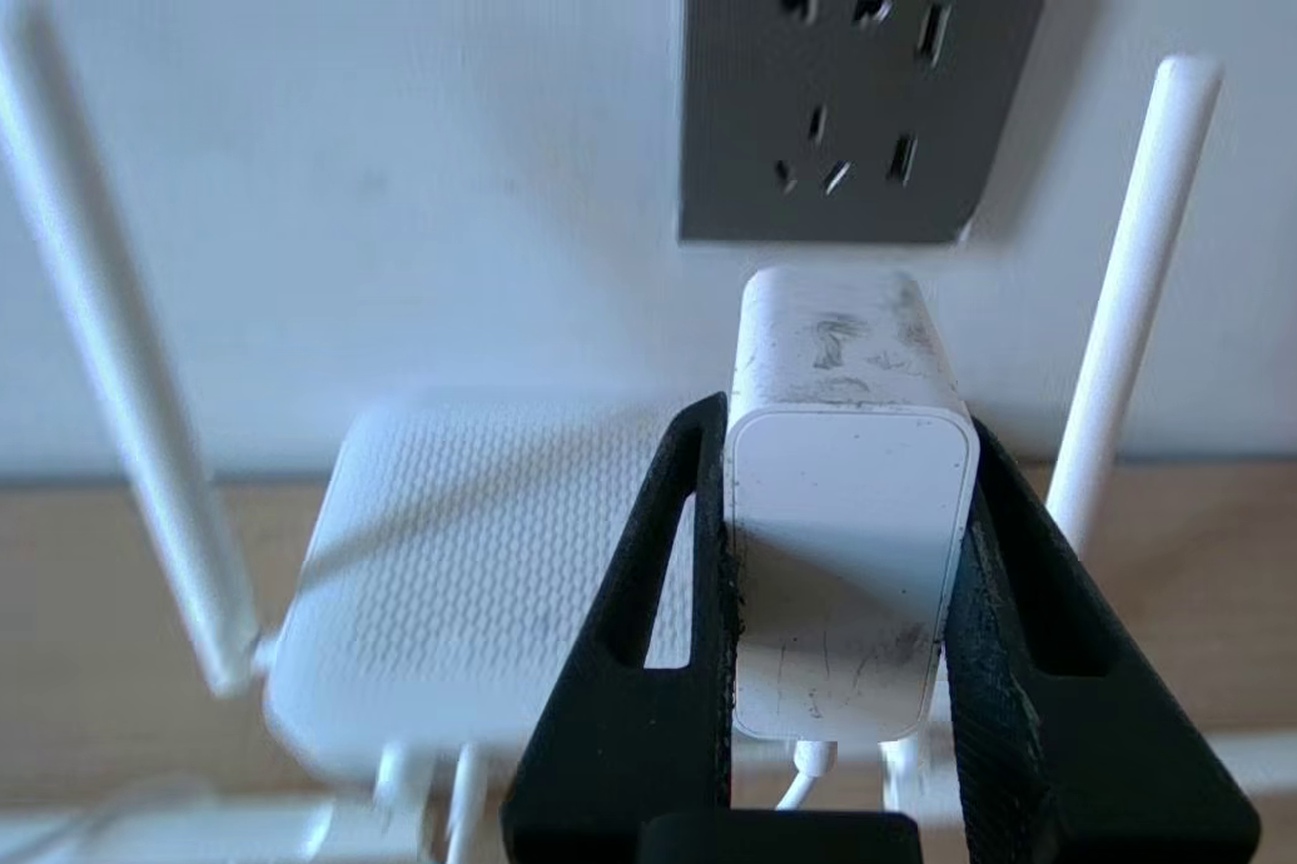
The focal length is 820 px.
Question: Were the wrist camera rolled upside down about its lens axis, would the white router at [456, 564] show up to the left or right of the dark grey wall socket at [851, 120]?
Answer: Right.

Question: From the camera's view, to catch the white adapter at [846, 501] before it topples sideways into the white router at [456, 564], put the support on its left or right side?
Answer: Left.

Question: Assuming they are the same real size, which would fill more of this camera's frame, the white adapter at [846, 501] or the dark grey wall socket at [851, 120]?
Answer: The white adapter.

